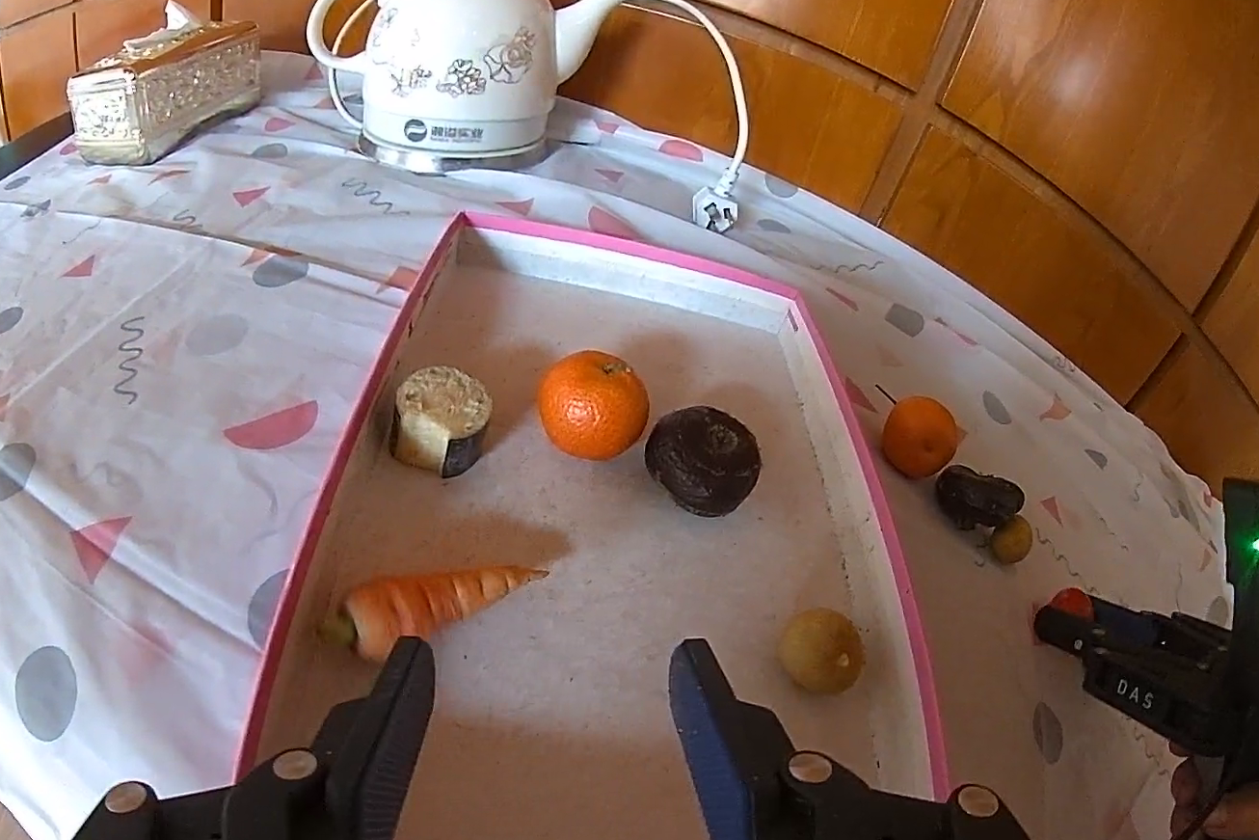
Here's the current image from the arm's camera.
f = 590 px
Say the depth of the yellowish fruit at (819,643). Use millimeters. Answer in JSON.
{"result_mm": 164}
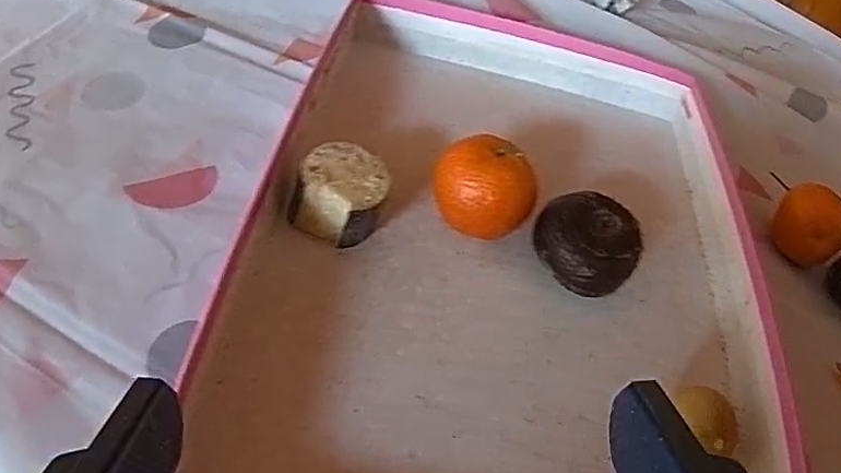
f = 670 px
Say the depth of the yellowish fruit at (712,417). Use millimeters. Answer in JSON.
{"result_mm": 191}
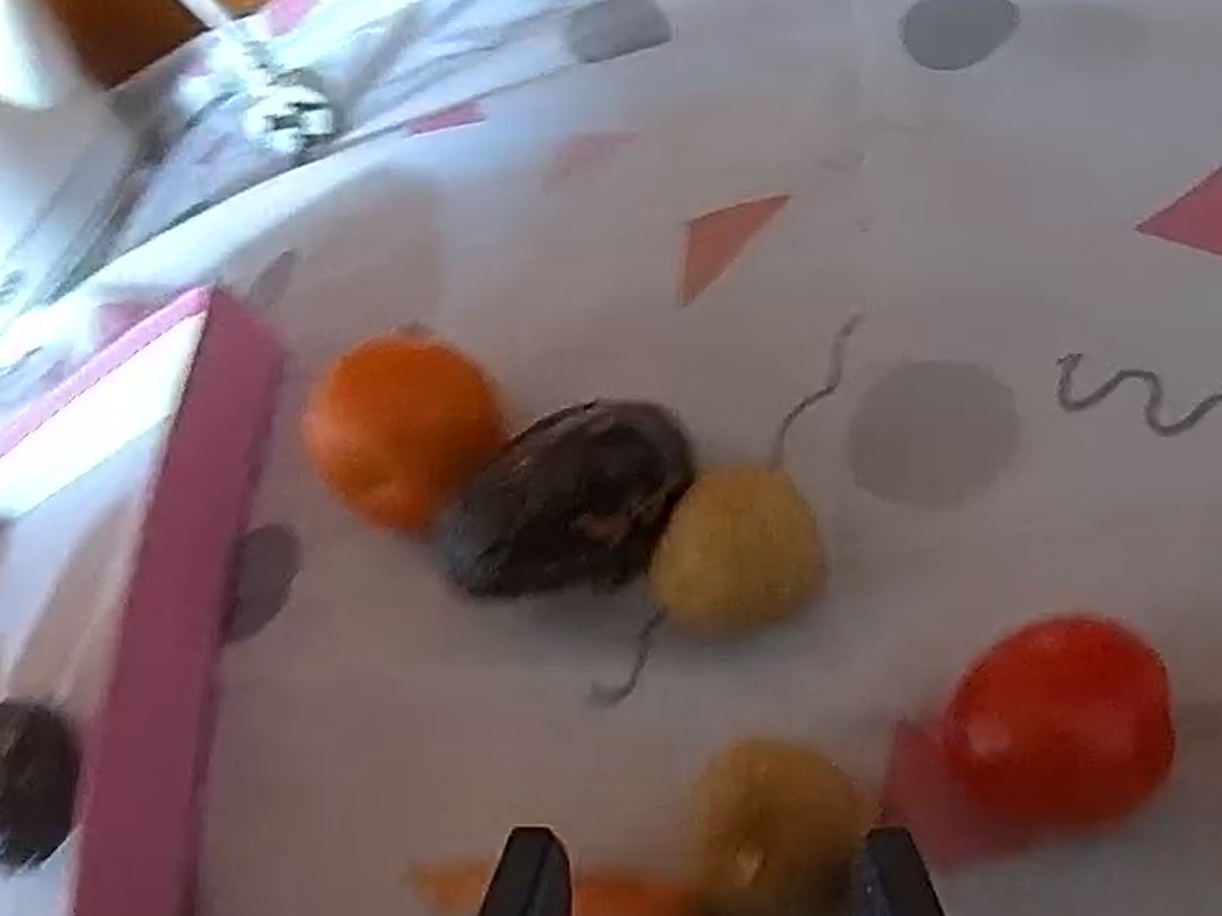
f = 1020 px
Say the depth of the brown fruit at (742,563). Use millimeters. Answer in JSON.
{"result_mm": 153}
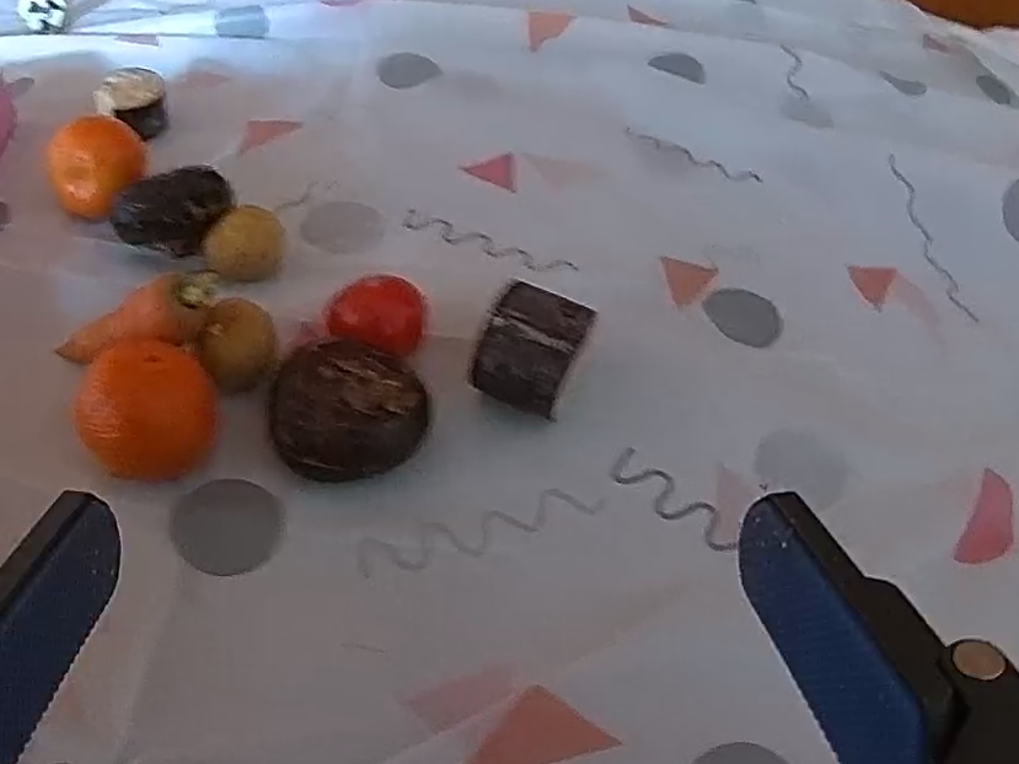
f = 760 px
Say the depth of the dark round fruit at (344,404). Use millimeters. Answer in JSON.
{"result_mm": 197}
